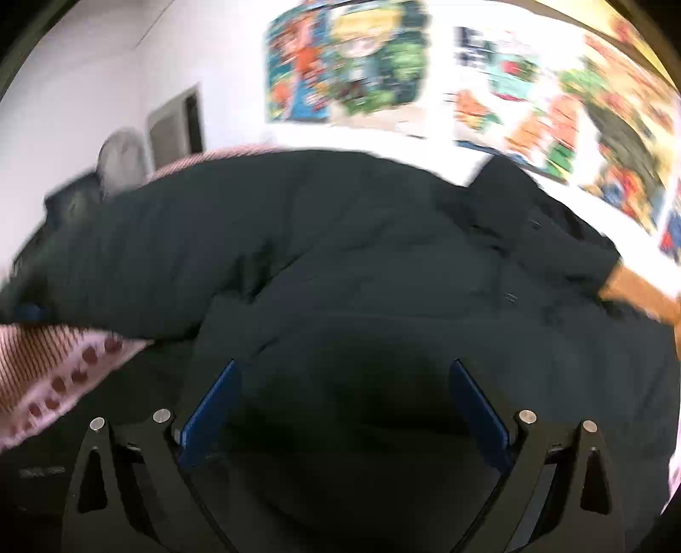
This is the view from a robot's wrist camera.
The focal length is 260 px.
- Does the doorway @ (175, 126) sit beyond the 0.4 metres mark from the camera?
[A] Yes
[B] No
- A
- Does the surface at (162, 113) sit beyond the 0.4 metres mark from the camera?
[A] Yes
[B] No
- A
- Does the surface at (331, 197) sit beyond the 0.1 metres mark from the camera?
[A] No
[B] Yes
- B
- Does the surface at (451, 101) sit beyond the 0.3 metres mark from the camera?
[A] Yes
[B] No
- A
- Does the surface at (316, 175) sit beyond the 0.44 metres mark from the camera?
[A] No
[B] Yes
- A
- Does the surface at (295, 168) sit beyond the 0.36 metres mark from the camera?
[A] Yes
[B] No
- B
